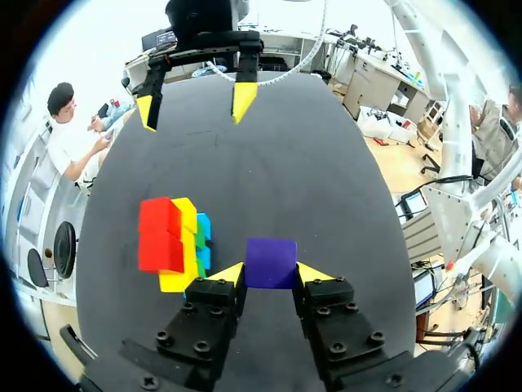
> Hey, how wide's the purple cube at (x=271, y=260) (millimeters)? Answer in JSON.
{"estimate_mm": 31}
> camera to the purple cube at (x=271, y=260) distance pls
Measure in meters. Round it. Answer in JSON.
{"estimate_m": 0.10}
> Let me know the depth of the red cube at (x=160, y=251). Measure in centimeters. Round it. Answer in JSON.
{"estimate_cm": 11}
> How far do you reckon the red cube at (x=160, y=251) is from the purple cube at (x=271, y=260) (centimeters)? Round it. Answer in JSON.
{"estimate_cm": 8}
